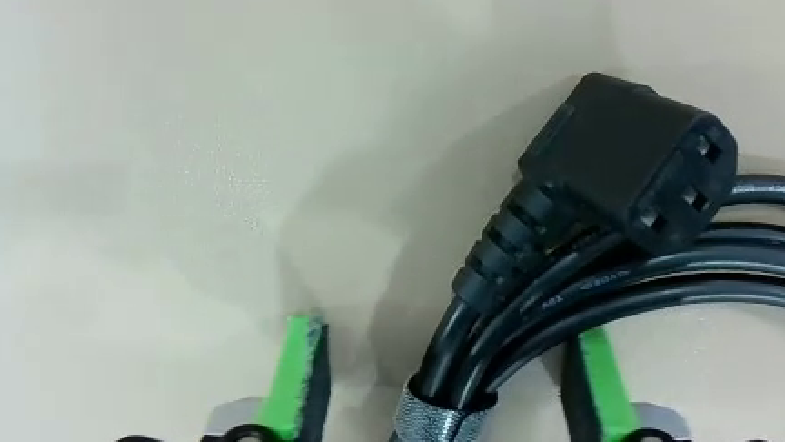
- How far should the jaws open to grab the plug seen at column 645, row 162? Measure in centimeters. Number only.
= 2.2
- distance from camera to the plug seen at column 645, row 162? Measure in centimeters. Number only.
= 9.3
